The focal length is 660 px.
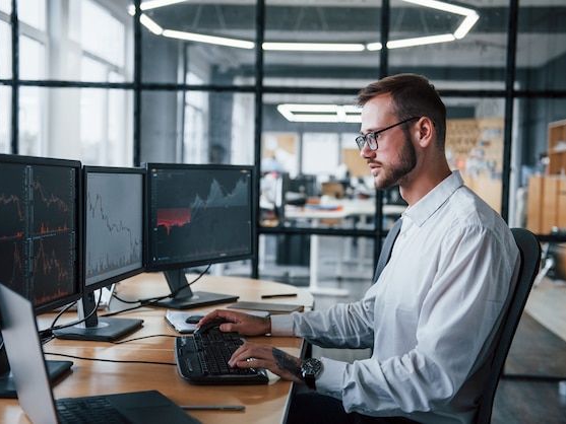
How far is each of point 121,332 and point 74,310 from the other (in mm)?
358

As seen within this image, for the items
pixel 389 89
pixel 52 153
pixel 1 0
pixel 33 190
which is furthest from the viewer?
pixel 52 153

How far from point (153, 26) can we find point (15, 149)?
3.24ft

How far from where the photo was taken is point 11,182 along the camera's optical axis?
4.42ft

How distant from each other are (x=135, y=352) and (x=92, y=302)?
0.27m

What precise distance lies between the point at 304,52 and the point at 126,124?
106cm

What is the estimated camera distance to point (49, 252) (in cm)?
152

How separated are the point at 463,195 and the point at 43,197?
3.35ft

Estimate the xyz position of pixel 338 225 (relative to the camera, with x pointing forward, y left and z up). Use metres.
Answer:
(3.60, -0.30, -0.07)

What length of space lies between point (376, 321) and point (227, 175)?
0.95 m

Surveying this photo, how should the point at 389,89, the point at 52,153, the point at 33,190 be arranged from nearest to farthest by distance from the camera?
1. the point at 33,190
2. the point at 389,89
3. the point at 52,153

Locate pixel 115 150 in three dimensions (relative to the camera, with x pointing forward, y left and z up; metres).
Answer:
(3.96, 1.00, 0.37)

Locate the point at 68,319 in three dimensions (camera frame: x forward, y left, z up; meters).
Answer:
(2.07, 0.67, -0.33)

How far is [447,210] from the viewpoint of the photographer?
170 centimetres

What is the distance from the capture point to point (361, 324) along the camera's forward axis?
80.8 inches

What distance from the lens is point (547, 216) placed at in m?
3.59

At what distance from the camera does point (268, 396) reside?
1.41 metres

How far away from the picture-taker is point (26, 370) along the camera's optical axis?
1048mm

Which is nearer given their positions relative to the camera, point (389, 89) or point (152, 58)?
point (389, 89)

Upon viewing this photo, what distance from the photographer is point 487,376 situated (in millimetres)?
1562

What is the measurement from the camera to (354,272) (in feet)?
12.2

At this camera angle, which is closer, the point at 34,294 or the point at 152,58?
the point at 34,294

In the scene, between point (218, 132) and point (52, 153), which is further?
point (52, 153)
